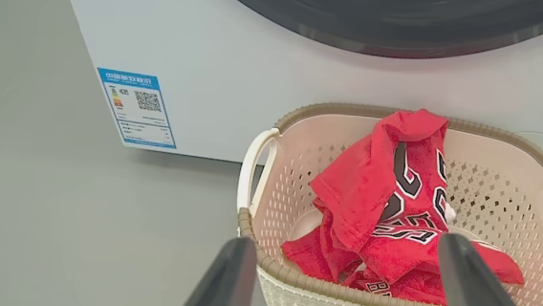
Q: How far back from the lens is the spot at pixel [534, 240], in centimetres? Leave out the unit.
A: 37.1
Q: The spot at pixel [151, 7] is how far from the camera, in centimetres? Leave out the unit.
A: 44.2
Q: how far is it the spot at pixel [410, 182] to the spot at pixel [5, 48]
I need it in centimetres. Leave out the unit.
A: 63.0
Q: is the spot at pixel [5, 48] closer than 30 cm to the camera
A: no
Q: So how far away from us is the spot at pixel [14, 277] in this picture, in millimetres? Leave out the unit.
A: 471
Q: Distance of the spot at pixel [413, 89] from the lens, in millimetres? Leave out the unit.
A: 454
